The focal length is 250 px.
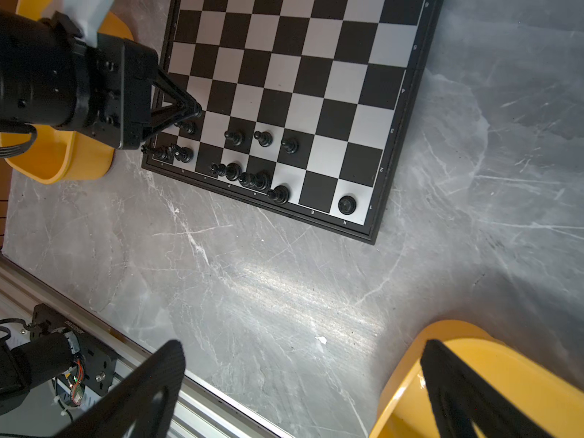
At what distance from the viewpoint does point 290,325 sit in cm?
29.8

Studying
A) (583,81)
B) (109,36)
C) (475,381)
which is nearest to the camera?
(475,381)

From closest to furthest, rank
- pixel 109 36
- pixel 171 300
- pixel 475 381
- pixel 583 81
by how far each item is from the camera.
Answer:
pixel 475 381, pixel 109 36, pixel 583 81, pixel 171 300

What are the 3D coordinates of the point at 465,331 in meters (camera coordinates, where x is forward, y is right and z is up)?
(0.196, 0.142, -0.085)

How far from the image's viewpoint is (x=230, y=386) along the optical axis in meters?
0.332

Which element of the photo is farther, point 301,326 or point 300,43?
point 301,326

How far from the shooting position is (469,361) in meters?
0.229

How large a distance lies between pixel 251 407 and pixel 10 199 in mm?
579

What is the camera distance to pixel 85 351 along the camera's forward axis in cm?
42.0

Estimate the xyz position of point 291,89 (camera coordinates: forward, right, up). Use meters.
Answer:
(0.262, 0.000, 0.131)

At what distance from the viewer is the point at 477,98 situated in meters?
0.220

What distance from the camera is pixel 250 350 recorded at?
12.56 inches

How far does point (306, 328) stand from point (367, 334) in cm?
7.0

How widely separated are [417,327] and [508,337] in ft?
0.253

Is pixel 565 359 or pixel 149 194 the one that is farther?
pixel 149 194

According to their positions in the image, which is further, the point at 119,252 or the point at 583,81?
the point at 119,252

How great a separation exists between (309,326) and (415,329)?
0.373 feet

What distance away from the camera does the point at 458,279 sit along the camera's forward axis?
0.233 metres

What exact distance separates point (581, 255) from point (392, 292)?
0.519 feet

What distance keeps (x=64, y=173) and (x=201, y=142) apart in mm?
191

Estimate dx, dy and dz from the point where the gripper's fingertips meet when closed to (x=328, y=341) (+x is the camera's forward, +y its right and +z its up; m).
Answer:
(0.186, 0.039, -0.082)

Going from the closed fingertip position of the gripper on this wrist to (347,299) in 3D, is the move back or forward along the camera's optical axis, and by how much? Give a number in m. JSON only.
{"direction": "forward", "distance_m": 0.176}

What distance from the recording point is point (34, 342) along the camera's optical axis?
397 mm

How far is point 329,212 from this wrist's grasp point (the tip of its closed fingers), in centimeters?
17.1

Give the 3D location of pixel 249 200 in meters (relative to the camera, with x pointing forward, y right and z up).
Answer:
(0.285, -0.048, 0.021)

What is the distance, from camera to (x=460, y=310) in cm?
23.4

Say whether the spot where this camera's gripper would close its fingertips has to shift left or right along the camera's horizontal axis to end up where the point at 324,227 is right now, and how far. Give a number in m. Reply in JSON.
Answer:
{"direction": "right", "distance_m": 0.031}
